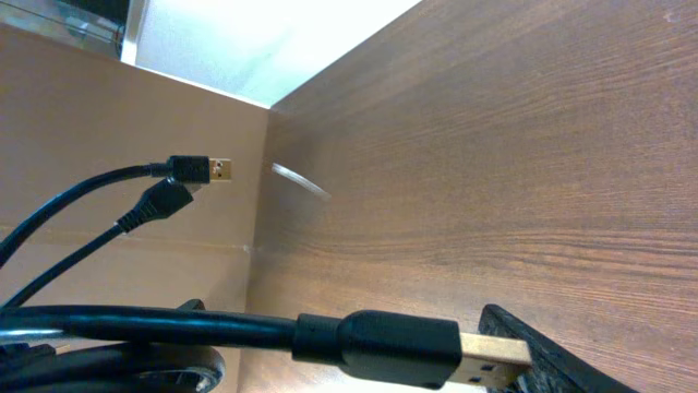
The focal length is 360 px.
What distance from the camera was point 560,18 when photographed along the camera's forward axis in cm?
38.6

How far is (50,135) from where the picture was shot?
760mm

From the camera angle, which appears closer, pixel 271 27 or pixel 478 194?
pixel 478 194

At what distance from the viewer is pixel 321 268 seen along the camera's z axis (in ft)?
2.285

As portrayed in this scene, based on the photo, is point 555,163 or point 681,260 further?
point 555,163

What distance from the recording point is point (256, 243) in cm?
98.2

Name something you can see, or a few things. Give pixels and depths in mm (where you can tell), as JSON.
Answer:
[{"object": "thick cable", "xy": [165, 326]}, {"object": "gold plug", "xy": [491, 355], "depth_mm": 78}]

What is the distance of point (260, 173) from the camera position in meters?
1.028

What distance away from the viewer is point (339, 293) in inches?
25.02

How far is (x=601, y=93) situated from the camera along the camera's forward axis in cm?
34.1

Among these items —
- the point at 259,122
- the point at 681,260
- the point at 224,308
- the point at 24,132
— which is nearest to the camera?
the point at 681,260

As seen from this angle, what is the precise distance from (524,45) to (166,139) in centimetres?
81.9

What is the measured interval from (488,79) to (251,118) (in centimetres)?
74.2

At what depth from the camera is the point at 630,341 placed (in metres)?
0.293

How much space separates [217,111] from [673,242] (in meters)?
0.966

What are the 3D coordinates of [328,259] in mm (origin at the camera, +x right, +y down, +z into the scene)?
(-33, 123, 680)

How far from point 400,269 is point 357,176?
7.90 inches

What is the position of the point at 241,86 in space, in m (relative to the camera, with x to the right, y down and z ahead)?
(-0.279, -0.288, 0.942)
